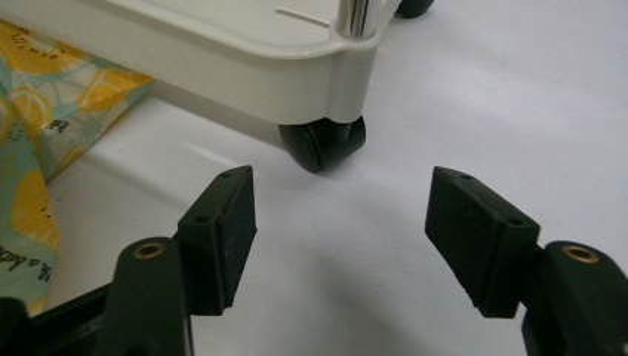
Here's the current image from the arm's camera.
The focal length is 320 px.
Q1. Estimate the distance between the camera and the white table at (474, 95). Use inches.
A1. 7.5

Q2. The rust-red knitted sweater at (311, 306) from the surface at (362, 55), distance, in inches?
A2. not found

